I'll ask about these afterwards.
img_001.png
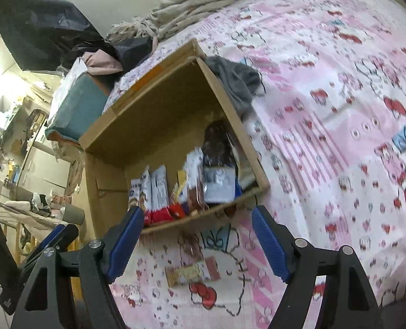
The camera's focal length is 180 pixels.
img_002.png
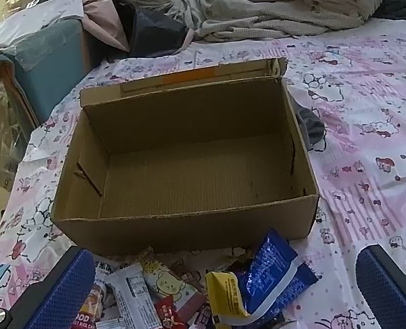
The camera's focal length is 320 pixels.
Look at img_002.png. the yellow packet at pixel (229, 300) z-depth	0.254 m
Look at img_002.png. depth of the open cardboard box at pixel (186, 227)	0.315 m
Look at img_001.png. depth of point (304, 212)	0.188 m
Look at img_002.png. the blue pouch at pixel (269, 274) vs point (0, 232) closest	the blue pouch at pixel (269, 274)
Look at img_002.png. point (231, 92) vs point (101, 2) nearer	point (231, 92)
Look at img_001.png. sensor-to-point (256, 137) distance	0.270 m
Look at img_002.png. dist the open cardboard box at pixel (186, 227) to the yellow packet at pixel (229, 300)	0.090 m
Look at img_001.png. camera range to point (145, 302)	0.242 m
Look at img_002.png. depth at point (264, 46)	0.954 m
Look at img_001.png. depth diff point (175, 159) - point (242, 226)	0.081 m
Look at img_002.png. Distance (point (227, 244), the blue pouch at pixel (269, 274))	0.093 m
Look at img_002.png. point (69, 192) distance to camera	0.362 m
